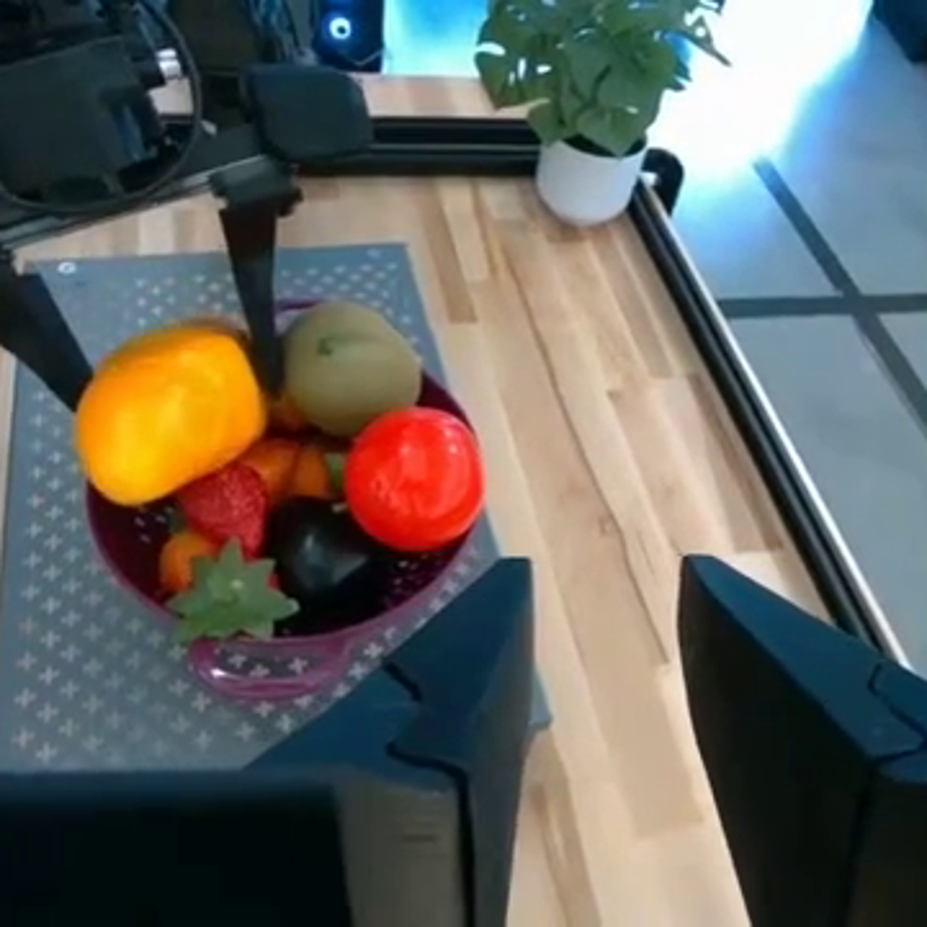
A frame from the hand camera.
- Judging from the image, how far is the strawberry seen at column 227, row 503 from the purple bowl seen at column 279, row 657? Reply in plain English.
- Taking depth into account, the strawberry and the purple bowl are 0.060 meters apart.
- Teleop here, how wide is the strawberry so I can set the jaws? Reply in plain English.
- To fit around the strawberry, the fingers should spread 0.032 meters.
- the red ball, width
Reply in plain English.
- The breadth of the red ball is about 0.051 meters.
